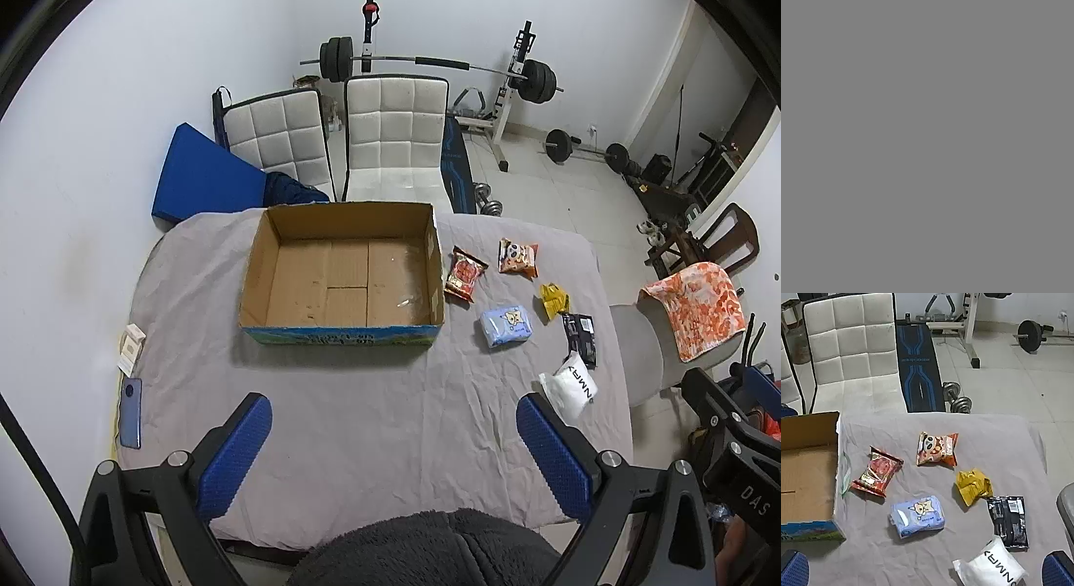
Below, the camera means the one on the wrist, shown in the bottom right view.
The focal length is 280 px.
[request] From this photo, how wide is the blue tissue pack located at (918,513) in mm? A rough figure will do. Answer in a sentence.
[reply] The blue tissue pack located at (918,513) is approximately 69 mm in width.
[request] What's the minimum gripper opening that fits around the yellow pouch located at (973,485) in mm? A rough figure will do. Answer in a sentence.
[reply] To grasp the yellow pouch located at (973,485), the gripper must open about 69 mm.
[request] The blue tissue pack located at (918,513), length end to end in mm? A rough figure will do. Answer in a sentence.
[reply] At its longest, the blue tissue pack located at (918,513) measures roughly 101 mm.
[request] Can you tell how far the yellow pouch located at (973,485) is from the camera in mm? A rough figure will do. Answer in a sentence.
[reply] From the lens, the yellow pouch located at (973,485) is about 582 mm away.
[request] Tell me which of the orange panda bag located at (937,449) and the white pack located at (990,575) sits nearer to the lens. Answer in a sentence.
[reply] For the orange panda bag located at (937,449) versus the white pack located at (990,575), closer to the camera is the white pack.
